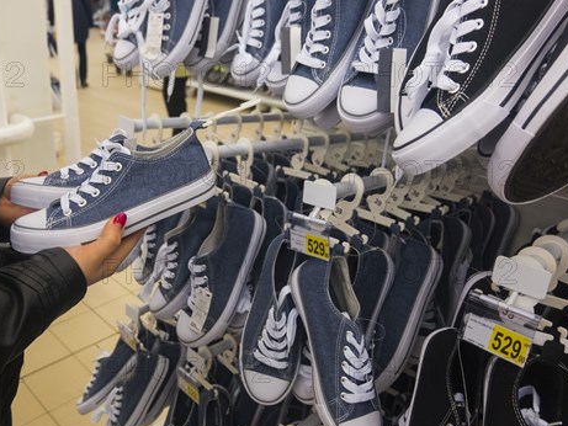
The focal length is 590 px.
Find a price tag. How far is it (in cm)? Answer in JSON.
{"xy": [497, 339], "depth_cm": 55.9}
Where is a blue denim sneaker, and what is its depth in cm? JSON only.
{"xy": [123, 192], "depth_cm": 66.7}
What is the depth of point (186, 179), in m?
0.700
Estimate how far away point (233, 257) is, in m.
0.808
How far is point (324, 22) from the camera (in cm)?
64.5
